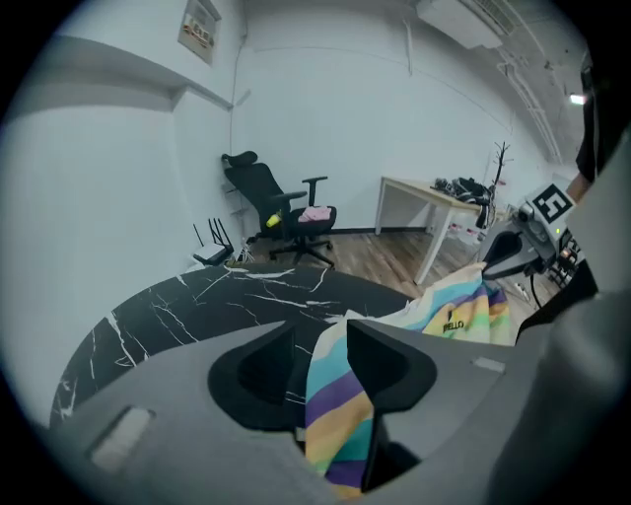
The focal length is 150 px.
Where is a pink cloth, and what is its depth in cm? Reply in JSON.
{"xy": [312, 213], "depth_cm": 114.0}
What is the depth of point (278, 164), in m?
1.37
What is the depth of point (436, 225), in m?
1.89
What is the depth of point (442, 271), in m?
1.33
